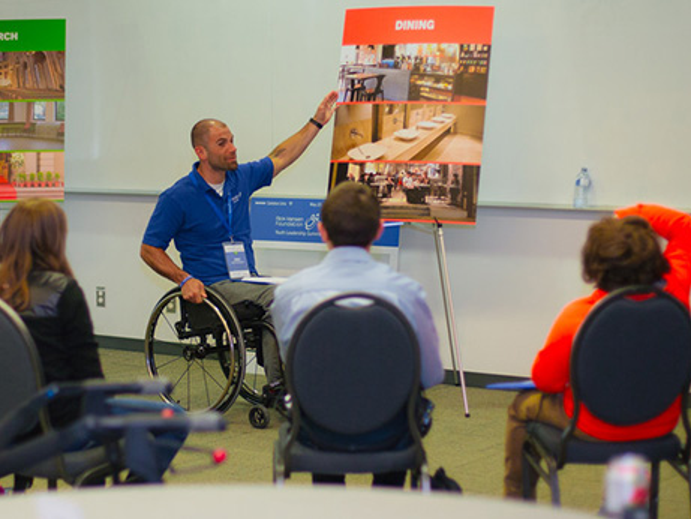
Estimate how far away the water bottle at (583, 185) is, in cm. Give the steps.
Endpoints: (584, 166), (581, 208)
Physical span ≈ 22.0 cm
Span in pixels = √((584 − 581)² + (208 − 166)²) = 42 px
Focal length ≈ 1090 px
Depth = focal length × physical span / span in pixels = 1090 × 22.0 / 42 = 571.0 cm
